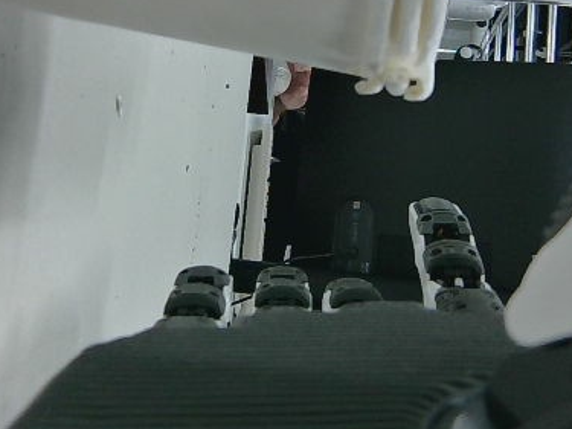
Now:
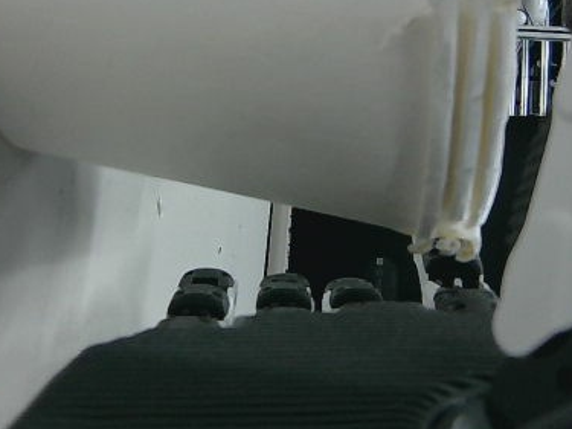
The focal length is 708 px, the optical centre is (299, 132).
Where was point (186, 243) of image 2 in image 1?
[149, 153]
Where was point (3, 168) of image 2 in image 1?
out of view
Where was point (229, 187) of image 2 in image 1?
[170, 28]
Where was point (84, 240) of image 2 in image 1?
[31, 116]
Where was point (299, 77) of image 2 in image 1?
out of view
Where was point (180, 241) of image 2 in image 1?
[142, 149]
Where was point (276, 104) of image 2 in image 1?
out of view
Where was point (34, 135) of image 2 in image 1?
out of view
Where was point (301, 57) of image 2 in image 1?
out of view
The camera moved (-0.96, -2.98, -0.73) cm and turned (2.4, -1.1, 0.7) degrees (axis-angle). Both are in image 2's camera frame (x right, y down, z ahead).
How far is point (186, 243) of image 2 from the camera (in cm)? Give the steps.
Same point in image 1: (149, 153)
Lens distortion: small
Without the rotation = (149, 153) rotated by (-2.4, 1.1, -0.7) degrees = (163, 184)
Disparity in y = 184 − 243 = -59 px
Pixels from centre = 184 − 132 = 52 px
Depth = (focal length × move down − pixels from centre × move ahead) ÷ disparity = (708 × (-2.98) − 52 × (-0.73)) ÷ (-59) = (-2109.84 − (-37.96)) ÷ (-59) = -2071.88 ÷ (-59) = 35.1 cm
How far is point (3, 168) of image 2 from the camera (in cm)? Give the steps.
Same point in image 1: out of view, so can't triangulate
Estimated depth ≈ 17.9 cm
